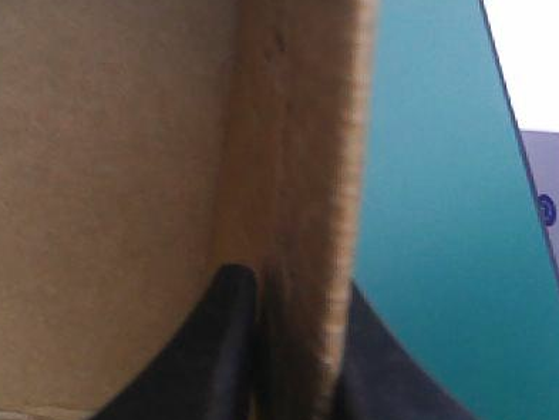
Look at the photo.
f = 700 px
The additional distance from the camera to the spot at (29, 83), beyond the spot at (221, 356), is 3.2 inches.
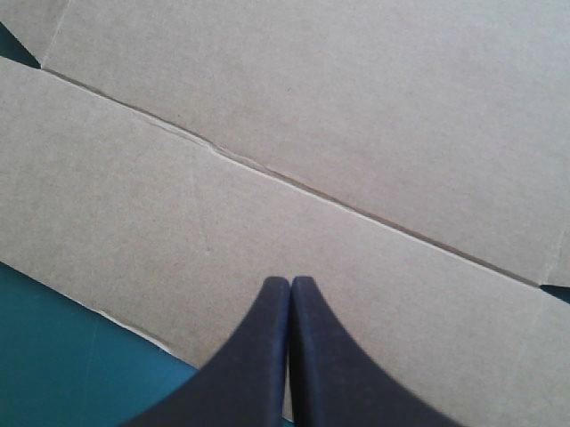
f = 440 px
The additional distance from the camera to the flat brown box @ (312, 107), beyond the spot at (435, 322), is 1.9 inches.
